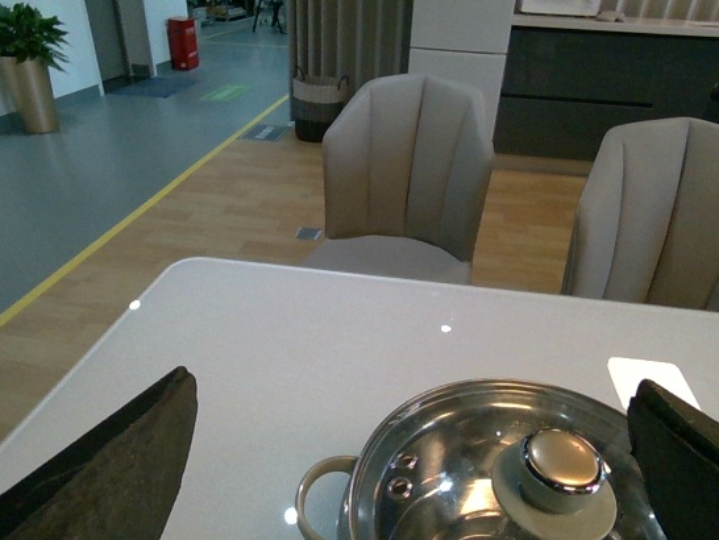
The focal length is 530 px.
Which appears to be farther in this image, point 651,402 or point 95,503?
point 651,402

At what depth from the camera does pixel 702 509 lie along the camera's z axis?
8.0 cm

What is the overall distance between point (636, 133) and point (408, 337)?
72.4cm

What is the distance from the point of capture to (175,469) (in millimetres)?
91

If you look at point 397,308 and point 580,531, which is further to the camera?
point 397,308

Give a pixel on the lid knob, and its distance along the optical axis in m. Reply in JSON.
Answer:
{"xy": [561, 466], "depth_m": 0.277}

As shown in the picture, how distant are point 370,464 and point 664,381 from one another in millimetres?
459

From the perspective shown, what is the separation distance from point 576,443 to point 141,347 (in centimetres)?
54.7

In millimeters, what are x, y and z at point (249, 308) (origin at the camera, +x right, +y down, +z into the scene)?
(-155, 55, 746)

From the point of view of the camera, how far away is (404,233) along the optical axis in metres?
1.59

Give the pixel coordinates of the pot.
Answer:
[495,497]

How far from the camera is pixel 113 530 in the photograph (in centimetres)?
7.3

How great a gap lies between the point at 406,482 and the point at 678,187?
3.340 feet

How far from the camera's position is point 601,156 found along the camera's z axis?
42.60 inches

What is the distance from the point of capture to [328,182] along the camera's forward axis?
149.6 cm

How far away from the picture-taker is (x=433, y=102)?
139.8 cm

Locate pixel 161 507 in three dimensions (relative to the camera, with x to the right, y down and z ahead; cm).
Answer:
(-3.3, 4.0, 8.6)

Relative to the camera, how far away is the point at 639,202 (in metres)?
1.08

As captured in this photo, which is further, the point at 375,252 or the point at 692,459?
the point at 375,252
